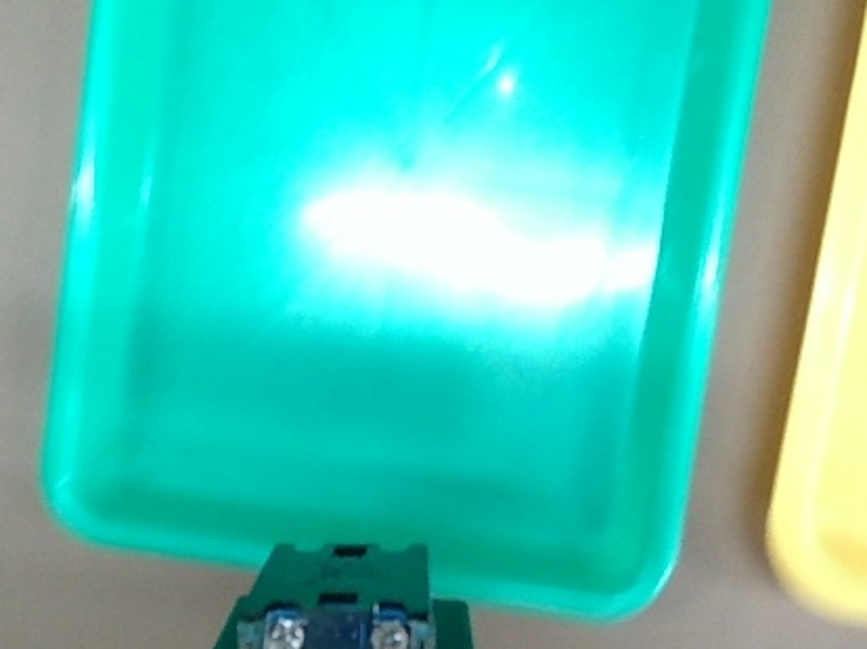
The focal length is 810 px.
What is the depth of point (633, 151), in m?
0.325
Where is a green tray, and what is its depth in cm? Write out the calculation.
Position in the image: (419, 99)
Edge pixels: (78, 164), (725, 236)
Size in pixels = √((725 - 78)² + (236 - 164)²) = 651 px
Physical size ≈ 24.7 cm
Distance from the camera = focal length × physical size / size in pixels = 810 × 24.7 / 651 = 30.7 cm
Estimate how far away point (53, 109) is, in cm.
33.5
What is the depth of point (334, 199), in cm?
33.1
